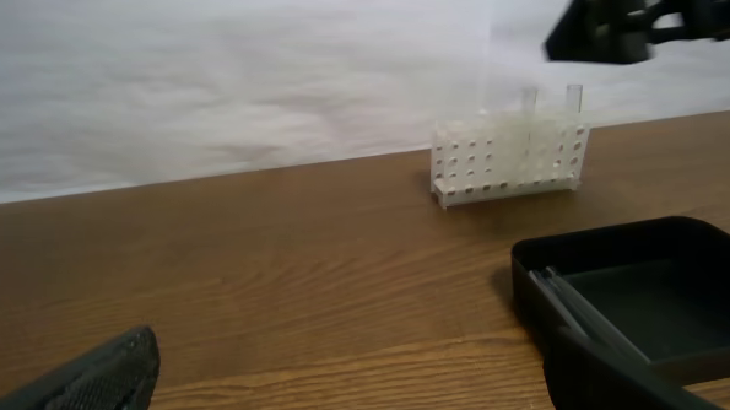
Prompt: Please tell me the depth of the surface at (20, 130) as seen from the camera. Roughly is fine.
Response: 0.53 m

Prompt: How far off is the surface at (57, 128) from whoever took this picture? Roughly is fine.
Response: 0.54 m

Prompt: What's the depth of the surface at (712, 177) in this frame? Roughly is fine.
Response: 0.51 m

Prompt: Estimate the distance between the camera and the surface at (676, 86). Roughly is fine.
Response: 0.68 m

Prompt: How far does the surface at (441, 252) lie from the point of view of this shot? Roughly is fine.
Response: 0.41 m

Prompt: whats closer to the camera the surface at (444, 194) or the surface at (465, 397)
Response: the surface at (465, 397)

